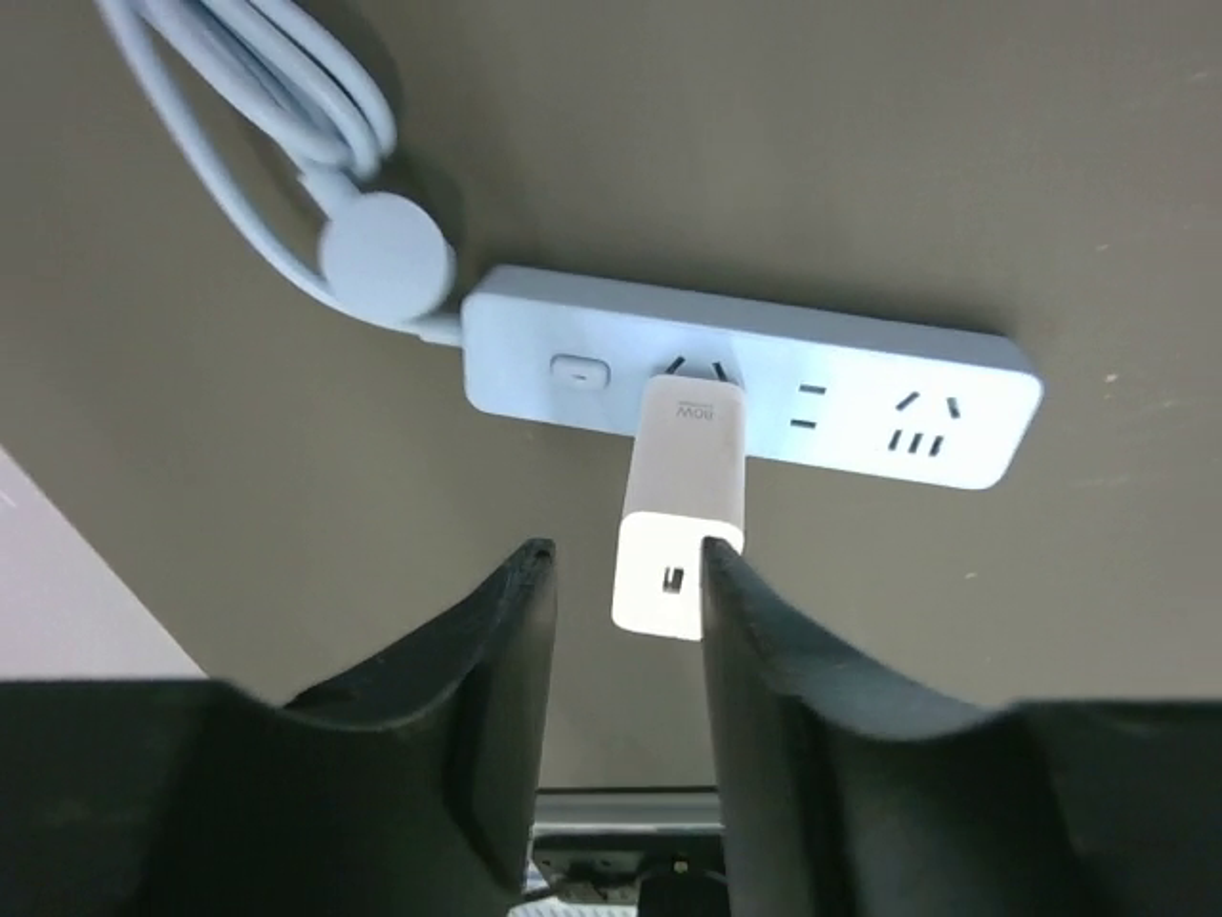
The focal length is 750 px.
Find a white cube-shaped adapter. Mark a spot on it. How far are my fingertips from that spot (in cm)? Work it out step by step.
Where the fingertips would meet: pixel (625, 556), depth ≈ 14.9 cm
White cube-shaped adapter: pixel (684, 497), depth ≈ 18.8 cm
Ahead = object depth - fingertip depth = 18.8 - 14.9 = 3.9 cm
Right of the fingertips ≈ 1.5 cm
Down from the fingertips ≈ -1.0 cm
Straight-line distance = sqrt(ahead^2 + right^2 + down^2) = sqrt(3.9^2 + 1.5^2 + (-1.0)^2) = 4.3 cm
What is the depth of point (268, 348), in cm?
27.9
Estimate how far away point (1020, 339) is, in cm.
23.1
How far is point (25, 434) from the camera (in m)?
0.329
